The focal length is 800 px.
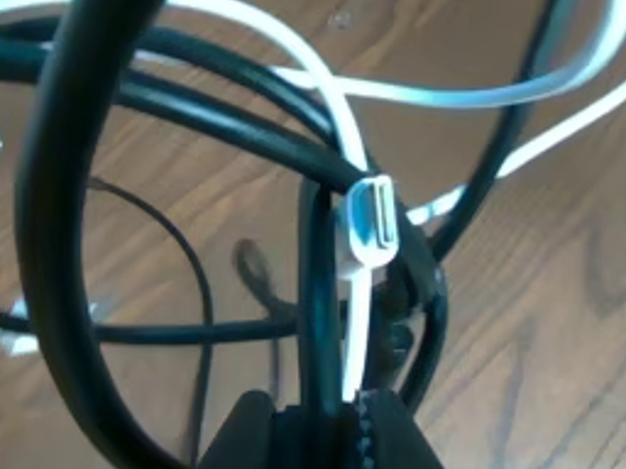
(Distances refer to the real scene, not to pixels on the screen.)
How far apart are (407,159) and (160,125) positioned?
16.3cm

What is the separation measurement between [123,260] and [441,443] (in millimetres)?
214

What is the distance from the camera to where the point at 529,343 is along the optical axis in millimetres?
505

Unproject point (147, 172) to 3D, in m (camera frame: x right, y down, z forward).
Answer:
(-0.102, -0.039, 0.490)

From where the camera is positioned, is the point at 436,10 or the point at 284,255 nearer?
the point at 284,255

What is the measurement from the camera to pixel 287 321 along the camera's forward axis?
0.478m

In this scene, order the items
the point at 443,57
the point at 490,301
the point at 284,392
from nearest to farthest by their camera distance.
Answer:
the point at 284,392, the point at 490,301, the point at 443,57

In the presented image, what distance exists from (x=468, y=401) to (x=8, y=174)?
30.7cm

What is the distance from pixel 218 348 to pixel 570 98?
307 millimetres

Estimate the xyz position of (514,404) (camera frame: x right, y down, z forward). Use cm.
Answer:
(12.2, 10.2, 49.2)

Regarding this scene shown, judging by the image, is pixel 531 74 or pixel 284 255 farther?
pixel 531 74

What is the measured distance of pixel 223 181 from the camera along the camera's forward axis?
19.60 inches

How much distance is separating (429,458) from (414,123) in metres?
0.473

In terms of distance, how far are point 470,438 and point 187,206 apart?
218 millimetres

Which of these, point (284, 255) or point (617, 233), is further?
point (617, 233)

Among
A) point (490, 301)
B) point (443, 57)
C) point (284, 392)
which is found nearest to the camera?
point (284, 392)

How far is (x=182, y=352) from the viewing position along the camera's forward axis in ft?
1.521

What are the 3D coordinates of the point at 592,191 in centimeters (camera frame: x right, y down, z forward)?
(19.3, -3.0, 54.6)

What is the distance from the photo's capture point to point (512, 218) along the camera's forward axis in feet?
1.733

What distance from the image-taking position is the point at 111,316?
1.516ft

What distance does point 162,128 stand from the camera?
501mm

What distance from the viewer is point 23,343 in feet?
1.472

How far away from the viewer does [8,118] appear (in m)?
0.484
